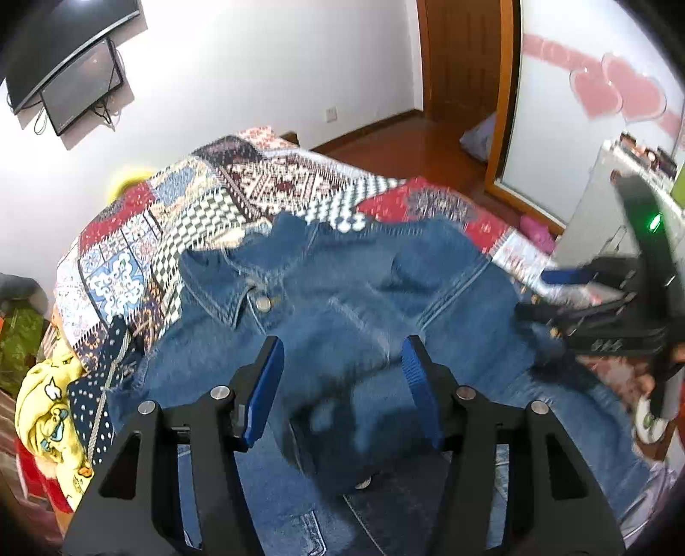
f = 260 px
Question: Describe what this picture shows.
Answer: A black gripper with blue finger pads reaches over denim clothes on a bed with a patchwork cover, while a second gripper is held at the right side of the room.

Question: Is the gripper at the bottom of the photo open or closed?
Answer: The gripper is open, with a wide gap between its two fingers.

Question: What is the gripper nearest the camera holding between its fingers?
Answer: Nothing

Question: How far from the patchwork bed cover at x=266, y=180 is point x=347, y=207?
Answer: Approx. 8.5 inches.

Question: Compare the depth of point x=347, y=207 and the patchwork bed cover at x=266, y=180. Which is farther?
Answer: The patchwork bed cover at x=266, y=180.

